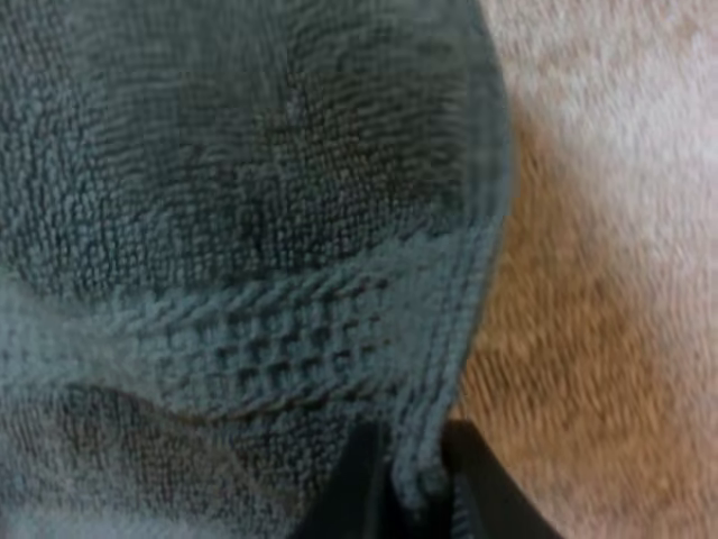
* **distance the point at <227, 292> to the towel at pixel <247, 226> (cm):** 1.5
* **the towel at pixel <247, 226> range from camera (cm):** 14.6
* **the point at <195, 400> depth from viewpoint (cm):** 14.8
* **the point at <99, 377> depth estimate (cm):** 15.4
* **the point at <227, 292> camera range (cm):** 14.6
* **distance from camera to the point at <251, 43> (cm):** 14.1
* **the point at <330, 219> depth estimate (cm):** 14.4
